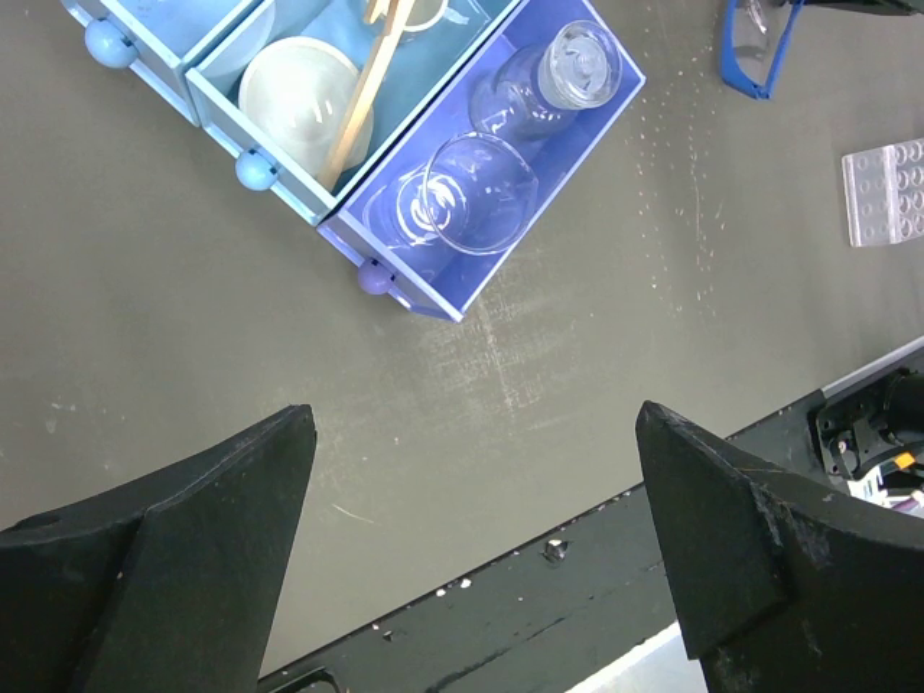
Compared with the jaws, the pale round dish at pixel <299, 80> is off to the left.
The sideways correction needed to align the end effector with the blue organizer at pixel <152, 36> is 4.8 inches to the left.
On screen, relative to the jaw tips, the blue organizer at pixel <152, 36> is higher.
